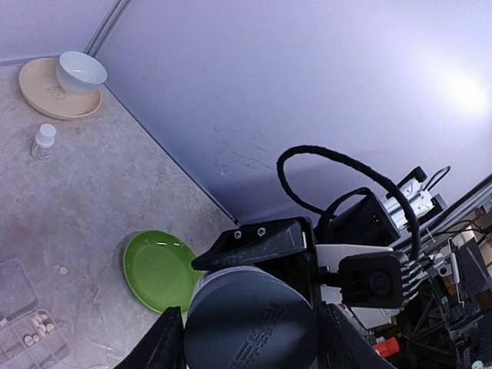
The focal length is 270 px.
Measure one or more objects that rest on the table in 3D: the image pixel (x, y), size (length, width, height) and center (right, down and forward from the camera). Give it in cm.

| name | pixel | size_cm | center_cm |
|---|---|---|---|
| white pill bottle | [43, 144] | [3.2, 2.9, 6.1] | [-32.5, -6.1, 34.5] |

